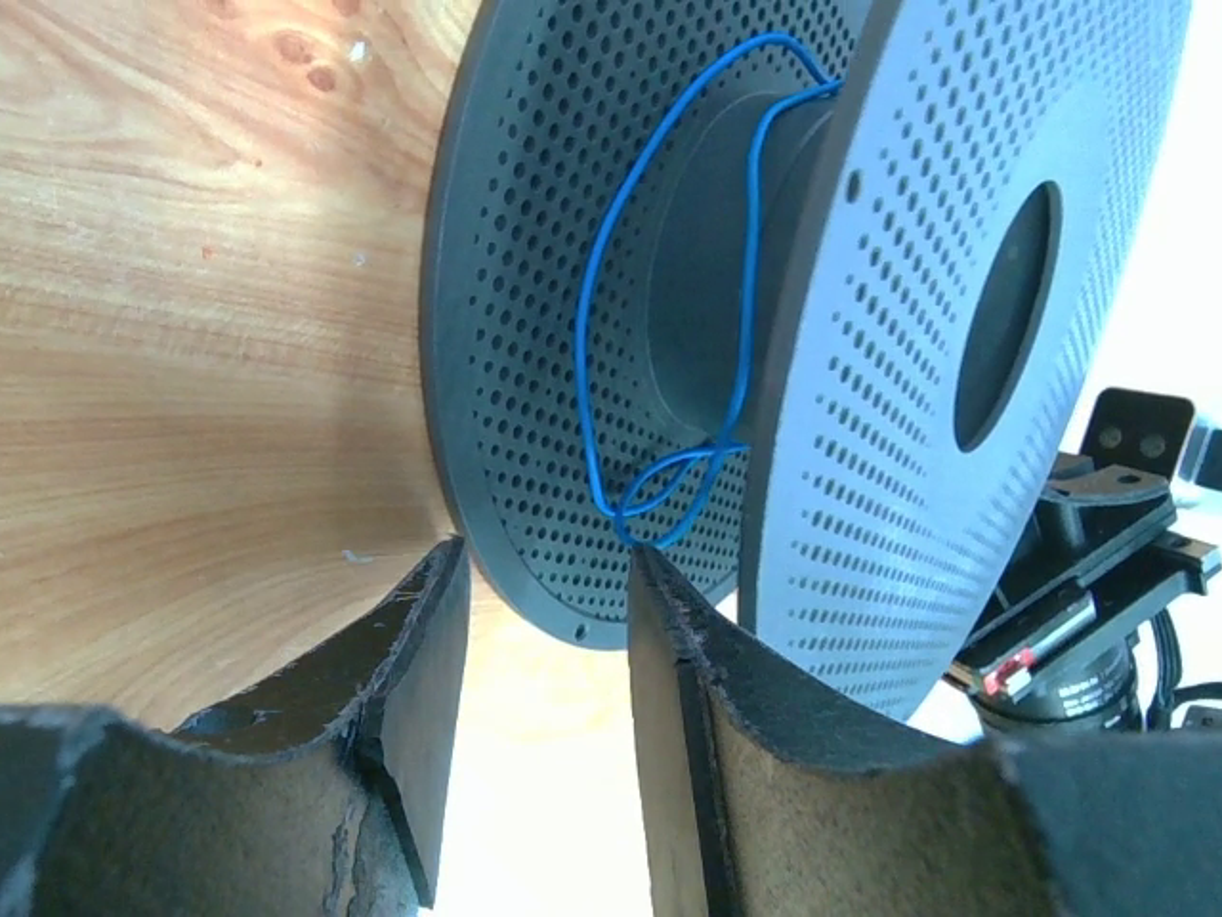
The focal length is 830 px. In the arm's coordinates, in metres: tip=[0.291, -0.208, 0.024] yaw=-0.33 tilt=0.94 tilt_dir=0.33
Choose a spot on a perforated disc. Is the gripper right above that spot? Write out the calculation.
Perforated disc: at (1003, 104)
Where the gripper would land: (489, 536)
Gap right in the image ≈ 0.040 m
Gap up in the image ≈ 0.076 m
Image right, in the arm's axes = (cos(yaw), sin(yaw)) = (cos(-0.33), sin(-0.33)) = (0.946, -0.324)
Image up, in the arm's axes = (-sin(yaw), cos(yaw)) = (0.324, 0.946)
Move = gap right × image right + gap up × image up = 0.040 × (0.946, -0.324) + 0.076 × (0.324, 0.946) = (0.062, 0.059) m
Target = tip + move = (0.291, -0.208) + (0.062, 0.059) = (0.353, -0.149) m
Length of the move = √(0.062² + 0.059²) = 0.086 m
Lined up (within 0.02 m)? 0.086 ≥ 0.02, so no
